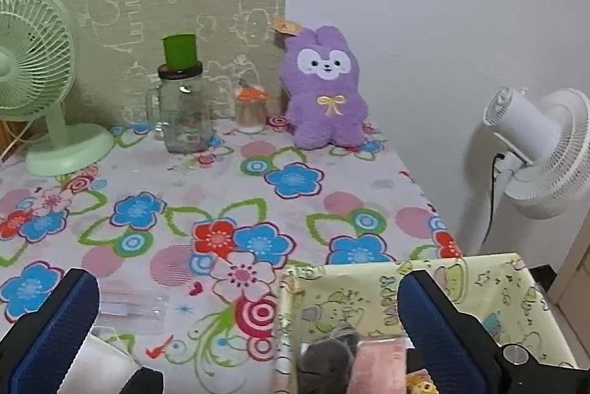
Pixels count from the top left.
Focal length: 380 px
**Question:** What width must the gripper clear to close on the purple plush rabbit?
**Answer:** 11.7cm.

**Question:** Which is further off, the yellow cartoon-print fabric bin or the purple plush rabbit?
**Answer:** The purple plush rabbit.

**Question:** Tell me the distance between the purple plush rabbit at pixel (319,71) and the yellow cartoon-print fabric bin at pixel (494,288).
**Answer:** 43.3cm.

